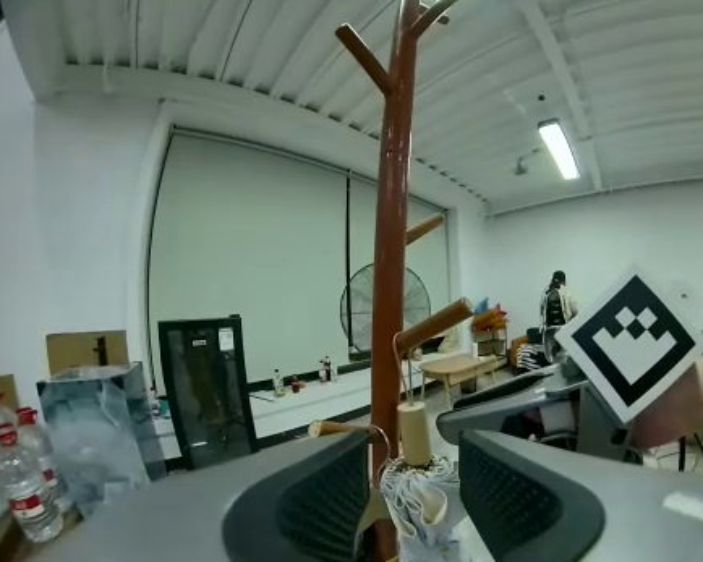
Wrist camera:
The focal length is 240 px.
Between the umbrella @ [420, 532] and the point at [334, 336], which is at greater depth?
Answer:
point at [334, 336]
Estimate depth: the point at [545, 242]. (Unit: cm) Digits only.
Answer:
284.8
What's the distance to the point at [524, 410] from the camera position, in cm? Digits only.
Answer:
11.7
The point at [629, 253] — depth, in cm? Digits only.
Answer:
185.7
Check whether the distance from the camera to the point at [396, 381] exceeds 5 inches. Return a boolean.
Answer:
true
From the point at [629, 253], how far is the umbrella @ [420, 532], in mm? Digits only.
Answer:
3833
